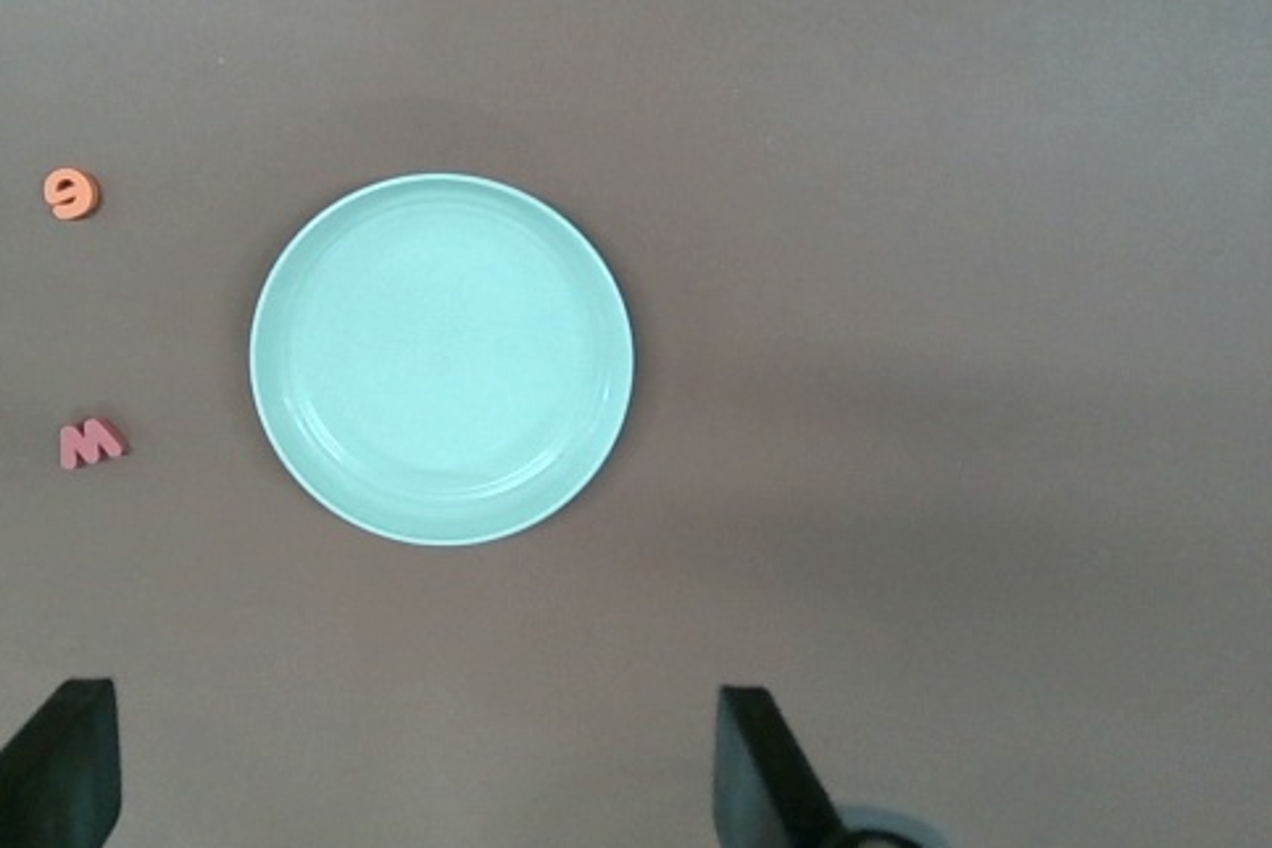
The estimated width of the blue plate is 0.198 meters.
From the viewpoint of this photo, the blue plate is 0.546 meters away.
